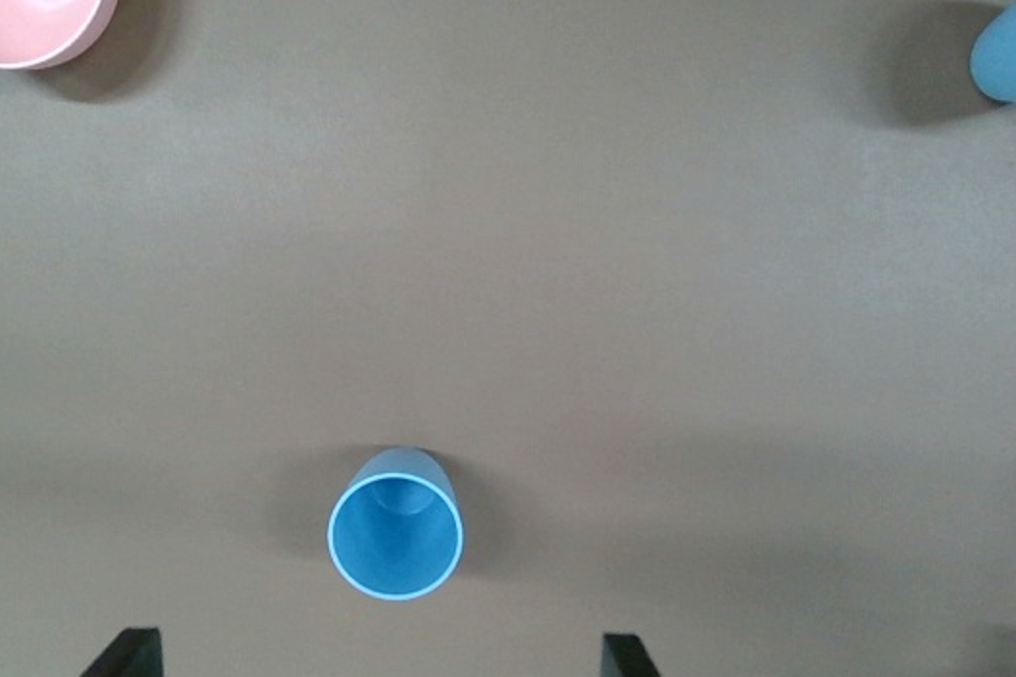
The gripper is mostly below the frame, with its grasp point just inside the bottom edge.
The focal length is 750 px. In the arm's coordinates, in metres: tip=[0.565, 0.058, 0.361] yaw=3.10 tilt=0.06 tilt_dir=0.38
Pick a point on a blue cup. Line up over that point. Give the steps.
Blue cup: at (397, 522)
Where the gripper would land: (448, 391)
Gap right in the picture ≈ -0.035 m
Gap up in the picture ≈ -0.091 m
Picture right, in the arm's axes = (cos(yaw), sin(yaw)) = (cos(3.10), sin(3.10)) = (-0.999, 0.042)
Picture up, in the arm's axes = (-sin(yaw), cos(yaw)) = (-0.042, -0.999)
Move = gap right × picture right + gap up × picture up = -0.035 × (-0.999, 0.042) + (-0.091) × (-0.042, -0.999) = (0.039, 0.089) m
New position = tip + move = (0.565, 0.058) + (0.039, 0.089) = (0.604, 0.147) m
Length of the move = √(0.039² + 0.089²) = 0.097 m
Lined up before the move (within 0.02 m)? 0.097 ≥ 0.02, so no
